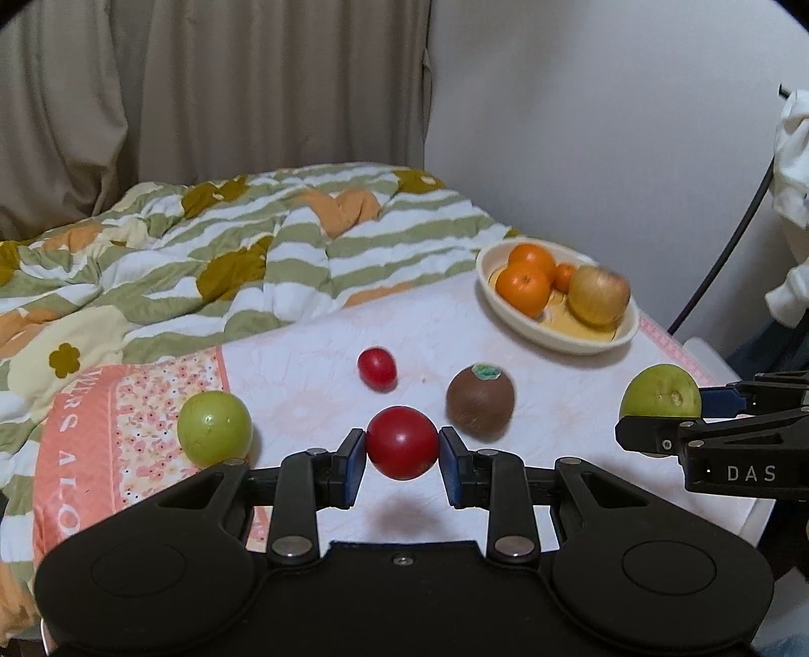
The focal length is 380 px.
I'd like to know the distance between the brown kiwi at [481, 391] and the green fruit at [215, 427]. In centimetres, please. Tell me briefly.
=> That's roughly 18.4 centimeters.
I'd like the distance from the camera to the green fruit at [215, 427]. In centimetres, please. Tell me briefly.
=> Depth: 21.6 centimeters.
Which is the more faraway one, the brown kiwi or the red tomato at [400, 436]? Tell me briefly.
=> My answer is the brown kiwi.
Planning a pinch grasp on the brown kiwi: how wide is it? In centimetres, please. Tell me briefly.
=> It's about 5.2 centimeters across.
